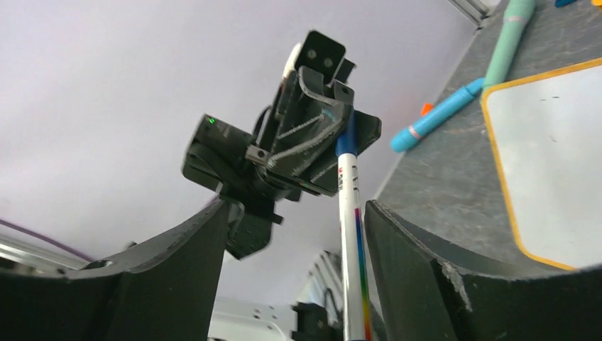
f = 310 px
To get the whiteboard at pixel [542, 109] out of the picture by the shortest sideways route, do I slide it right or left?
right
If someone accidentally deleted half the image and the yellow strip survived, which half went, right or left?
left
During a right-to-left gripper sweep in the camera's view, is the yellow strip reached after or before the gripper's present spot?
before
